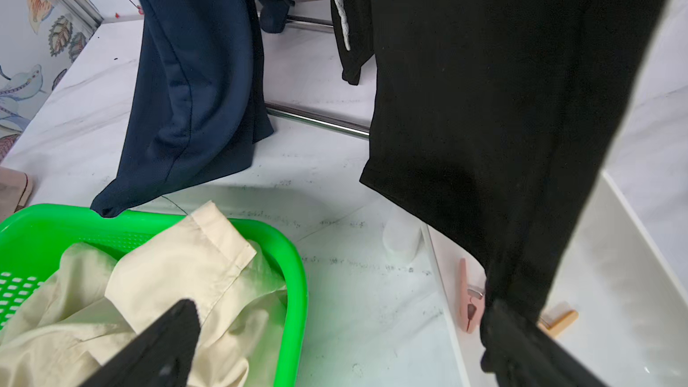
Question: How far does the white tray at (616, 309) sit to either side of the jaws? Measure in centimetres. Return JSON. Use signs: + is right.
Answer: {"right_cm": 23.6}

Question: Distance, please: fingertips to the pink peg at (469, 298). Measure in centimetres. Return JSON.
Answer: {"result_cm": 23.3}

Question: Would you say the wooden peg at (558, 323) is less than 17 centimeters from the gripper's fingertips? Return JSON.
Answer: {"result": false}

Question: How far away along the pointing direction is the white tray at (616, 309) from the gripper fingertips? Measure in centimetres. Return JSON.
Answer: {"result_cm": 11.1}

